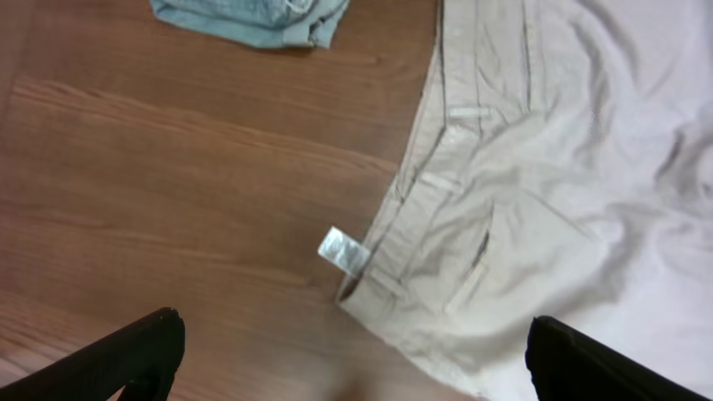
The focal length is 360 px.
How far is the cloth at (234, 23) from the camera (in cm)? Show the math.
True size ≈ 21.6 cm
Endpoints: (172, 23), (337, 23)
Size in pixels = 337 - 172 = 165 px
Distance from the camera = focal length · true size / size in pixels = 360 · 21.6 / 165 = 47.1 cm
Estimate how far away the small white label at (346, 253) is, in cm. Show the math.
True size ≈ 5.7 cm
Endpoints: (324, 239), (364, 266)
Size in pixels = √((364 - 324)² + (266 - 239)²) = 48 px
Distance from the camera = focal length · true size / size in pixels = 360 · 5.7 / 48 = 42.8 cm
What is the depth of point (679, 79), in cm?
41.9
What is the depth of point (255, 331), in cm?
43.6
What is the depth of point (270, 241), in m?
0.442
